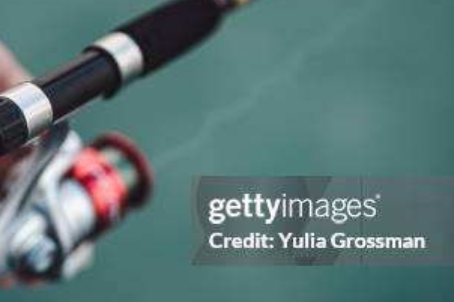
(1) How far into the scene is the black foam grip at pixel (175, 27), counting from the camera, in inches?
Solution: 22.6 in.
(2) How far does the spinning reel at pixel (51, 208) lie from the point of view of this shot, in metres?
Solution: 0.553 m.
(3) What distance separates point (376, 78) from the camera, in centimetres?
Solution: 80.1 cm.
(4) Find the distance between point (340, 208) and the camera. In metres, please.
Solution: 0.627 m.
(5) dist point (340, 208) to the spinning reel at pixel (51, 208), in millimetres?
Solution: 171 mm.
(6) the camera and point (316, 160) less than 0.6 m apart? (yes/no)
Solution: No.
